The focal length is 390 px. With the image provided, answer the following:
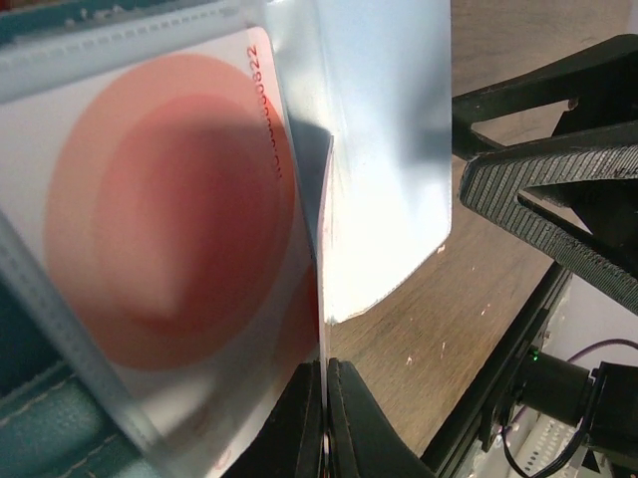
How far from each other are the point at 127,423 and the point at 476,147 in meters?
0.14

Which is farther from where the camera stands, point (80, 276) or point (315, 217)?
point (315, 217)

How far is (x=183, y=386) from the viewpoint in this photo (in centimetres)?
8.7

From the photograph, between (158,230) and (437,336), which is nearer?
(158,230)

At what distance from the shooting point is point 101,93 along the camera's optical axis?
0.06 m

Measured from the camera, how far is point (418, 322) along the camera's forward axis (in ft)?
0.66

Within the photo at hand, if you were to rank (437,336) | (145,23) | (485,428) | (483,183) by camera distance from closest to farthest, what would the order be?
1. (145,23)
2. (483,183)
3. (437,336)
4. (485,428)

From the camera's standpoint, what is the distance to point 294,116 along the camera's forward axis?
3.42 inches

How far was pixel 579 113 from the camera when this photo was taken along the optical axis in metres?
0.14

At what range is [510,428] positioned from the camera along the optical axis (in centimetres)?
46.5

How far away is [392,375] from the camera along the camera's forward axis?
0.629 feet

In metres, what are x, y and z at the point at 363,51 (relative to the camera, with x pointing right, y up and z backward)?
(0.010, 0.047, -0.095)

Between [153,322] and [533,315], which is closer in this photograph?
[153,322]

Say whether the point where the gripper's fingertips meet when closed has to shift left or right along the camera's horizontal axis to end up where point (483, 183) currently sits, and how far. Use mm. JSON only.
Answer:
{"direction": "right", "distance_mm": 45}

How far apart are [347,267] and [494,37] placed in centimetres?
14.6

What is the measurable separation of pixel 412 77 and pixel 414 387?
0.17 metres

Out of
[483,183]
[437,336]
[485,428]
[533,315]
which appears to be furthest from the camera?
[533,315]

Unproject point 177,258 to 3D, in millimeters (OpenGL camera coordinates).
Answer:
(-30, -3, -80)

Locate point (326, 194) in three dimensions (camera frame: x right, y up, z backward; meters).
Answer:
(0.001, 0.012, -0.096)

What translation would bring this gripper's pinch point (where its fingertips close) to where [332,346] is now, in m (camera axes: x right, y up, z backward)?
(0.003, -0.003, -0.048)

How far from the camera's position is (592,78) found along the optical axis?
133 mm

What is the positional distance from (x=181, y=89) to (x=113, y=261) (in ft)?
0.11

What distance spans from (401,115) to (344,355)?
0.09 metres

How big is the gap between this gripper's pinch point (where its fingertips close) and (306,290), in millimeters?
25

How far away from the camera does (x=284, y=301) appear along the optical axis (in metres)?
0.10

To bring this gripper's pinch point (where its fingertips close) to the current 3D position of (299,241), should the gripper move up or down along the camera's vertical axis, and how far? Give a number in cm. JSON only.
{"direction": "up", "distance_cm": 3.5}
